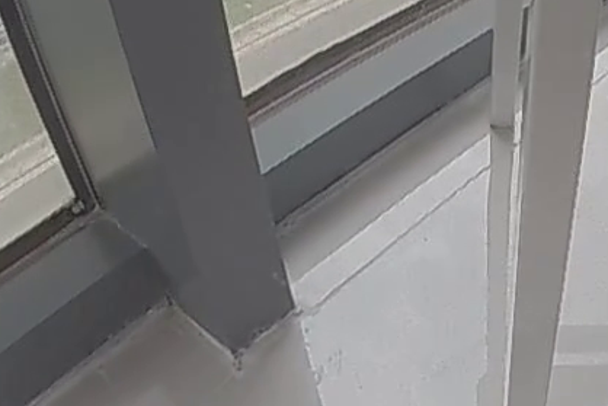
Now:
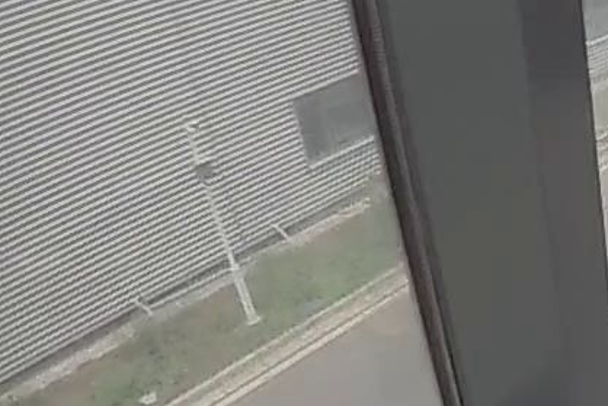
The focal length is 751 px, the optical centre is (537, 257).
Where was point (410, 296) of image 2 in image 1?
[2, 3]
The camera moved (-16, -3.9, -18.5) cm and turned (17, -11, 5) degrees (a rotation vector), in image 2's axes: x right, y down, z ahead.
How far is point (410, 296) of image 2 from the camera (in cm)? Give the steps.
In image 1: (2, 3)
Lens distortion: too large to triangulate
Depth by eye ≈ 70.5 cm
